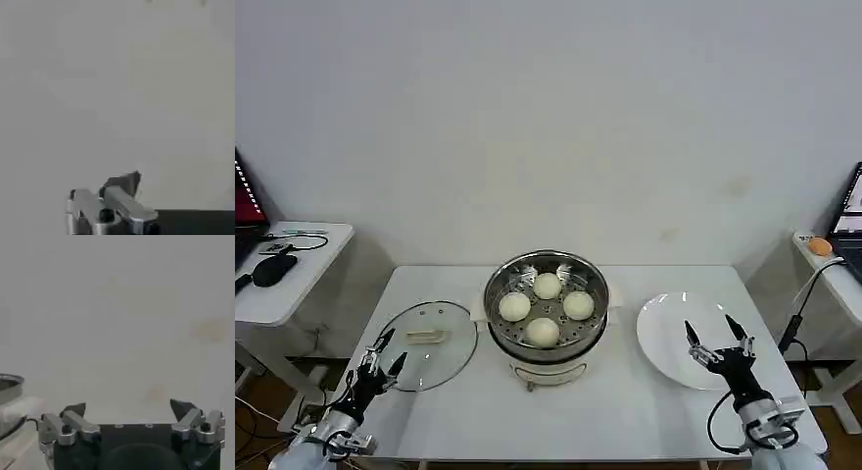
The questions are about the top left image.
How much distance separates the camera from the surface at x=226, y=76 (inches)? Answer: 24.0 inches
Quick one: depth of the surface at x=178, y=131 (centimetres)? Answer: 61.8 centimetres
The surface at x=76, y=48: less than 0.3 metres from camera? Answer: no
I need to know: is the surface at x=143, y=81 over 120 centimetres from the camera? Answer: no
